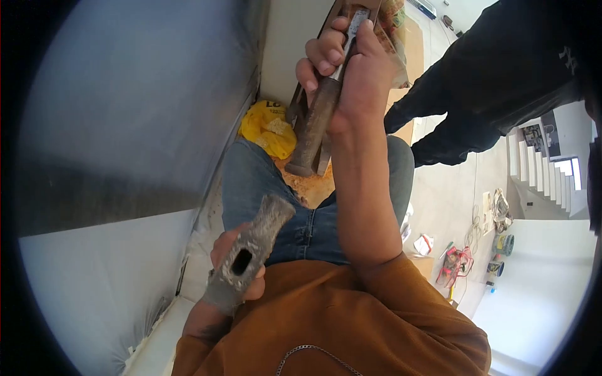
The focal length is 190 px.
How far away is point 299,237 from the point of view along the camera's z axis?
42.9 cm

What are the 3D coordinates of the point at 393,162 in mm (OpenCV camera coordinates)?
(213, -61, 451)

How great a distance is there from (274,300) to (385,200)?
20.7 cm

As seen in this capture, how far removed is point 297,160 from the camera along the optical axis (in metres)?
0.166

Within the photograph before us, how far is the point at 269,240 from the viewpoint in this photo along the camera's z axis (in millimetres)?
118

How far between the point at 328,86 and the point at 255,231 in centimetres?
13.3

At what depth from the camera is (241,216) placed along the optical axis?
17.83 inches

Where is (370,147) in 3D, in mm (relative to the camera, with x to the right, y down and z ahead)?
(61, -40, 183)

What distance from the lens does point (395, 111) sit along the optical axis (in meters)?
0.838

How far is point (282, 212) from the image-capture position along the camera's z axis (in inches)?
4.97

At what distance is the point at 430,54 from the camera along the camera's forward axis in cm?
147.6

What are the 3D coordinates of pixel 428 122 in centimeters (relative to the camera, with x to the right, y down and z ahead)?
(100.9, -54.5, 133.2)

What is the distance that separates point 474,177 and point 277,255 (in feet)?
7.577

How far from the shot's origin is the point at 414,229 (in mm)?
1252

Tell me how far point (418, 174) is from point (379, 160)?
4.311 ft

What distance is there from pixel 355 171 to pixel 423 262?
1.108 meters

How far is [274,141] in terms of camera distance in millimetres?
1014
